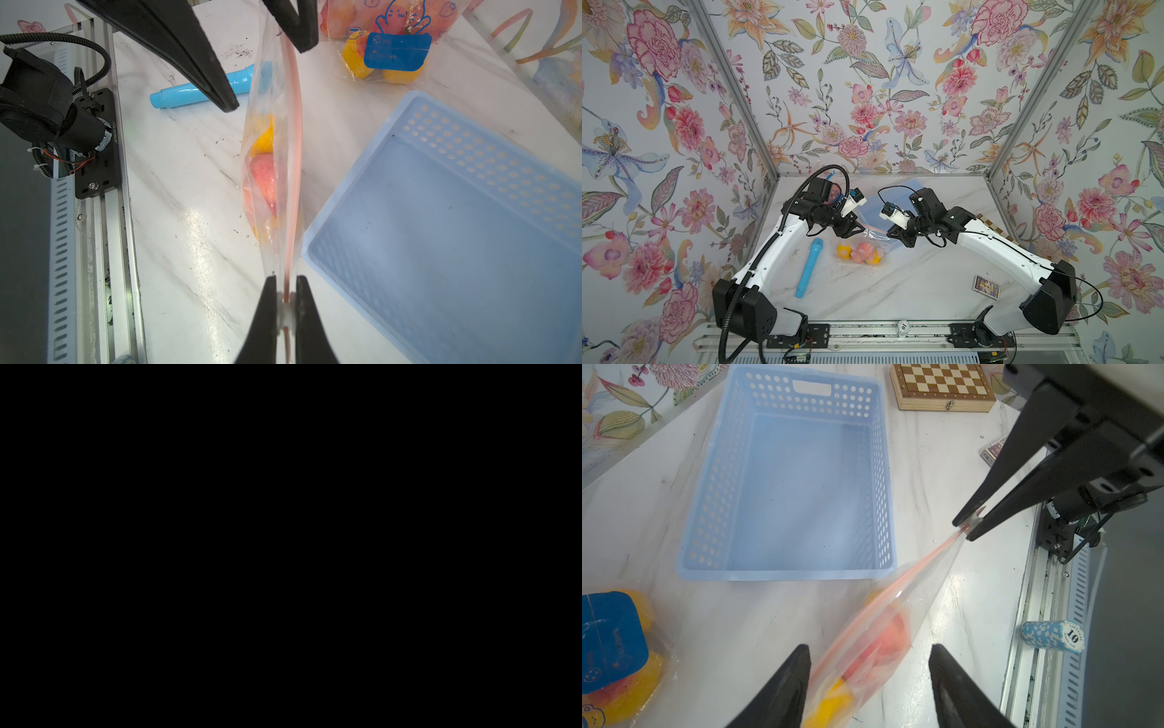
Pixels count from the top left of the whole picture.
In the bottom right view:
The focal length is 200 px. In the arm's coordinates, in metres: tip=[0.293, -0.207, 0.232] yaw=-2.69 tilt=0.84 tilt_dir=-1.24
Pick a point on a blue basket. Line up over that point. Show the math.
Blue basket: pixel (783, 575)
Going straight down, the gripper lands at: (850, 635)
Offset right in the picture ≈ -0.083 m
Offset up in the picture ≈ 0.065 m
Picture right, in the arm's axes = (cos(yaw), sin(yaw)) = (cos(-2.69), sin(-2.69)) = (-0.900, -0.436)
Picture up, in the arm's axes = (-sin(yaw), cos(yaw)) = (0.436, -0.900)
Move = offset right × picture right + offset up × picture up = -0.083 × (-0.900, -0.436) + 0.065 × (0.436, -0.900) = (0.103, -0.022) m
Goal = tip + move = (0.293, -0.207) + (0.103, -0.022) = (0.396, -0.229) m
Distance to move = √(0.103² + (-0.022)²) = 0.105 m
Lined up before the move (within 0.02 m)? 0.105 ≥ 0.02, so no
